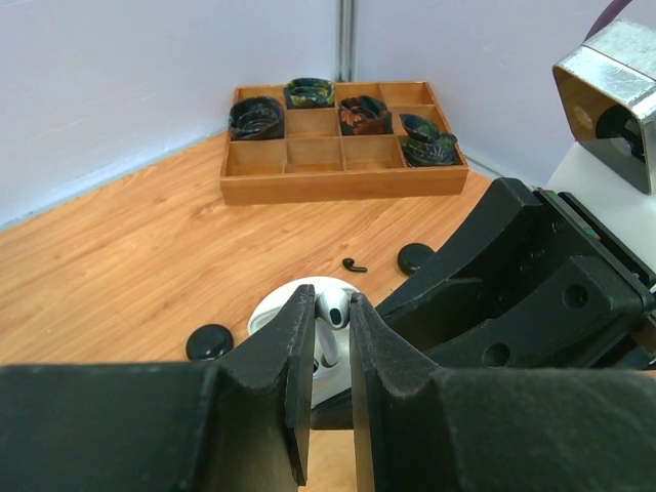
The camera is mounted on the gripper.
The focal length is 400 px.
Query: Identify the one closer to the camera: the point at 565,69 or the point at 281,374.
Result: the point at 281,374
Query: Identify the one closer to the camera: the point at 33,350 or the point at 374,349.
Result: the point at 374,349
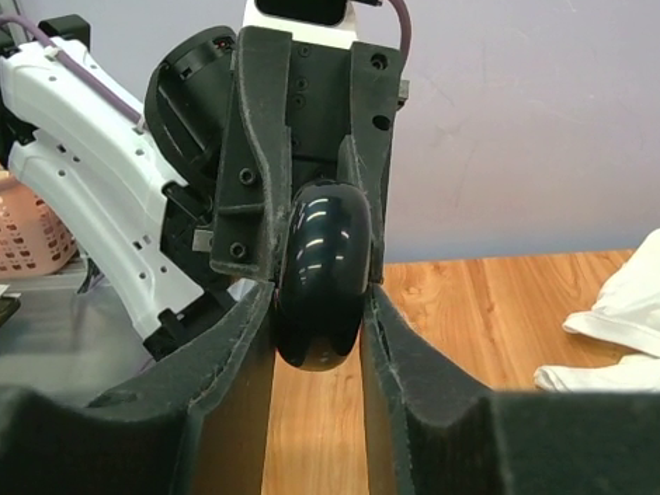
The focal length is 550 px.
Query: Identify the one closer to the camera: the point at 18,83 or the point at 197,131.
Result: the point at 197,131
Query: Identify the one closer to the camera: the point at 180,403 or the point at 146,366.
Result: the point at 180,403
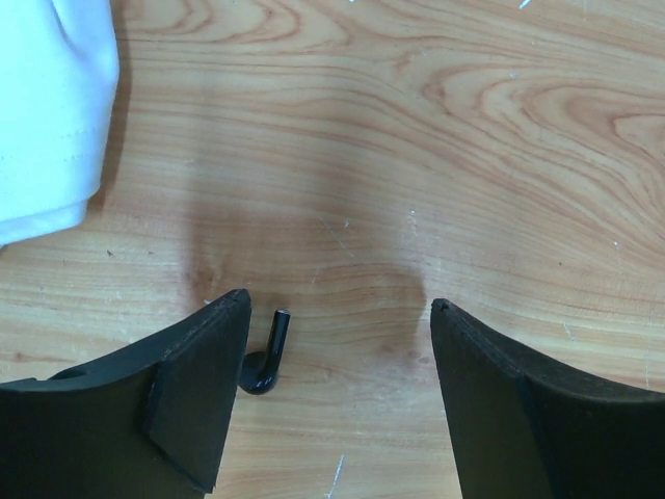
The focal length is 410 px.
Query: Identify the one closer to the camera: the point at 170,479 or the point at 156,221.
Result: the point at 170,479
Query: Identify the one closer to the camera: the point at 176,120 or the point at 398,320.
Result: the point at 176,120
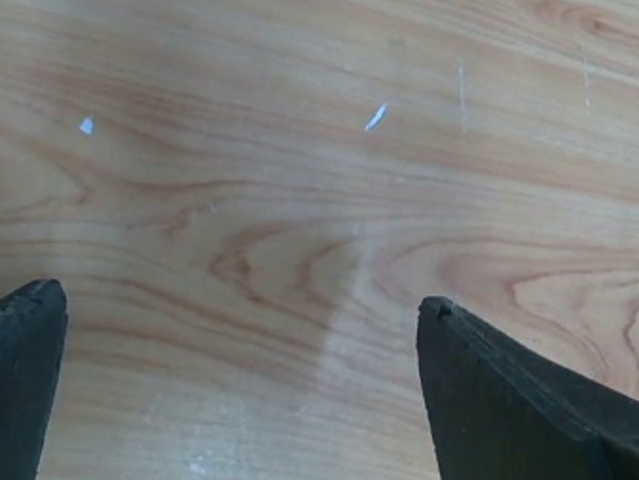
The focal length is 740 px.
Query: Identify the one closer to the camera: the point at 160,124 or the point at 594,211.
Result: the point at 160,124
